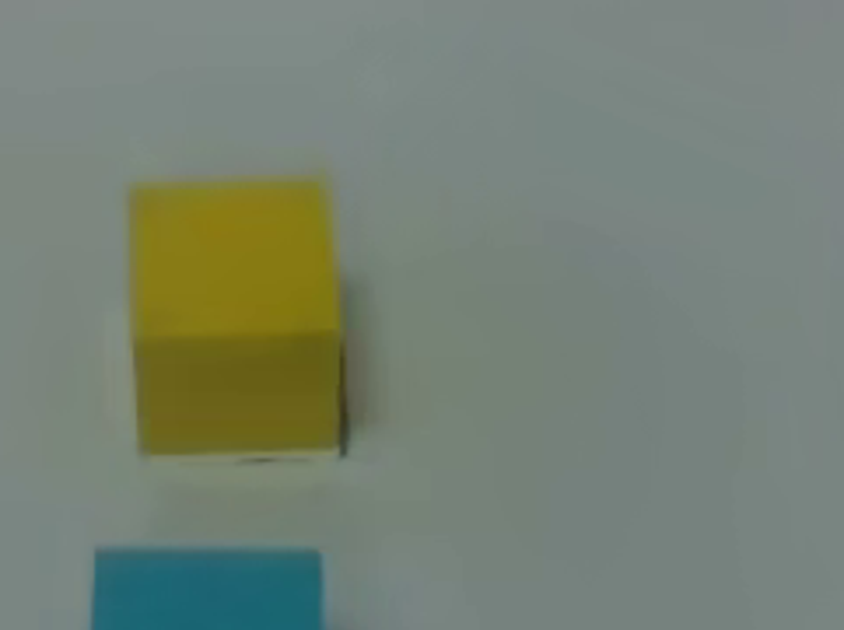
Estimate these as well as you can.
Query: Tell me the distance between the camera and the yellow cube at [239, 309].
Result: 408 mm
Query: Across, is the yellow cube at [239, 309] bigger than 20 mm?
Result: yes
